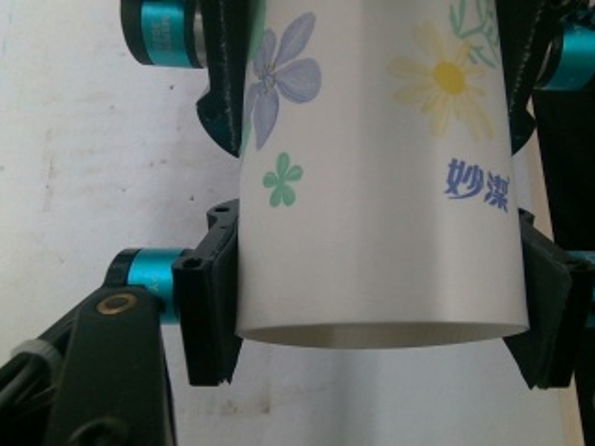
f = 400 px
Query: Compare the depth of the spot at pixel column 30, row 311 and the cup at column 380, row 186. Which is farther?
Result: the spot at pixel column 30, row 311
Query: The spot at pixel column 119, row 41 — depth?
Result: 24.9cm
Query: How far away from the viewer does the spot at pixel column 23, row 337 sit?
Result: 20.6cm
